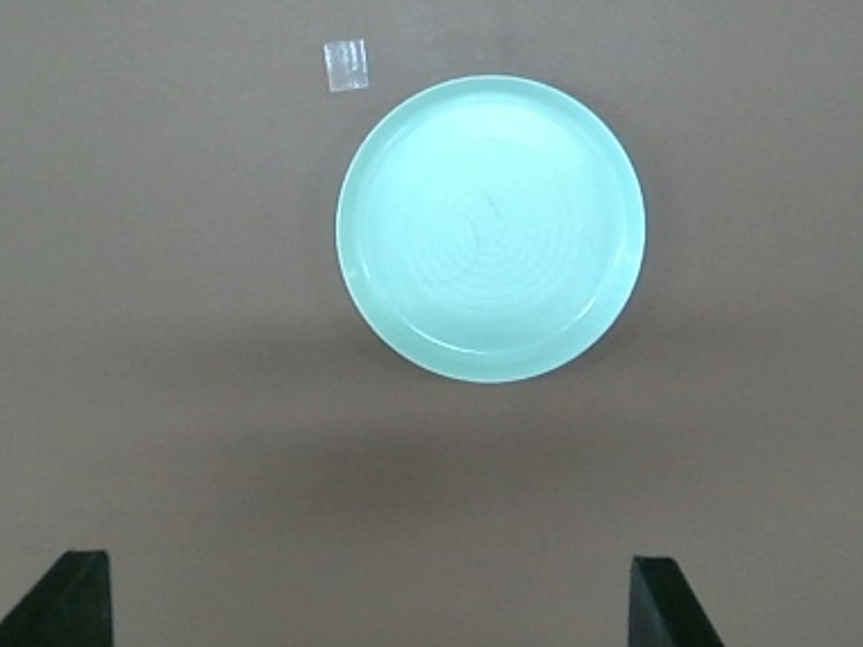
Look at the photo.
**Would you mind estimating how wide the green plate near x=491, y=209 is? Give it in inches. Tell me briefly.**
7.3 inches

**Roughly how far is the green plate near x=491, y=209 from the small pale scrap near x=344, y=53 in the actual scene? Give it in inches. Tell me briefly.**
Roughly 5.2 inches.

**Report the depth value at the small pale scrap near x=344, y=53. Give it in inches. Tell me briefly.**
21.1 inches, roughly.

